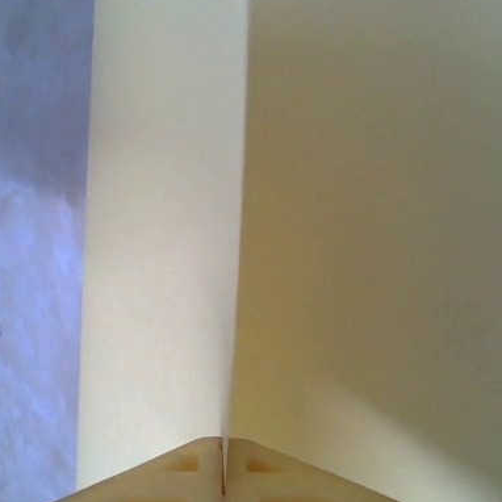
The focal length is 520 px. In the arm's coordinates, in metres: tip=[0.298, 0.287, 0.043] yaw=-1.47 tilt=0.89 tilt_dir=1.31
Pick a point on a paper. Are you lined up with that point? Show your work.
Paper: at (414, 254)
Spot straight below the gripper: (330, 414)
Gap right in the picture ~ 0.018 m
Gap up in the picture ~ 0.037 m
Picture right, in the arm's axes = (cos(yaw), sin(yaw)) = (cos(-1.47), sin(-1.47)) = (0.101, -0.995)
Picture up, in the arm's axes = (-sin(yaw), cos(yaw)) = (0.995, 0.101)
Move = gap right * picture right + gap up * picture up = 0.018 * (0.101, -0.995) + 0.037 * (0.995, 0.101) = (0.039, -0.014) m
Goal = tip + move = (0.298, 0.287) + (0.039, -0.014) = (0.337, 0.273) m
Length of the move = sqrt(0.039**2 + (-0.014)**2) = 0.041 m
Lined up (within 0.02 m)? 0.041 >= 0.02, so no
